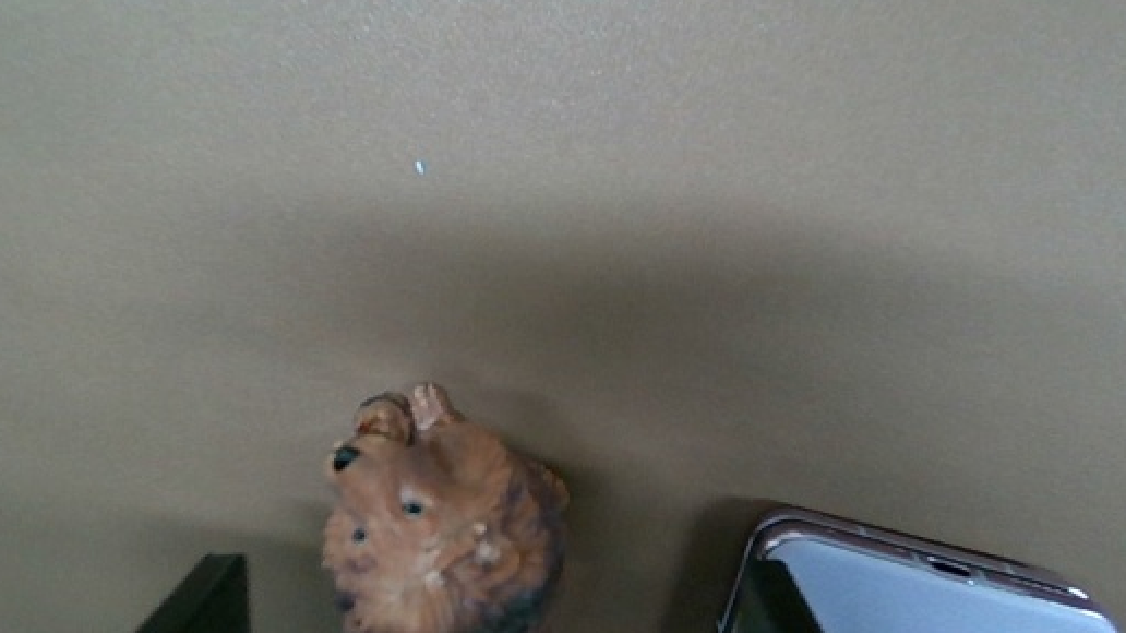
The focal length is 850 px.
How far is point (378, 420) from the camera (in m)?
0.116
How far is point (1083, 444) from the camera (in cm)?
17.5
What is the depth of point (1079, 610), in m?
0.170
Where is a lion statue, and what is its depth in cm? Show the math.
Location: (439, 544)
Endpoints: (326, 572), (560, 584)
Apparent size = sqrt((560 - 326)^2 + (584 - 572)^2) = 234 px
Physical size ≈ 3.1 cm
Distance from the camera = focal length * physical size / apparent size = 850 * 3.1 / 234 = 11.3 cm
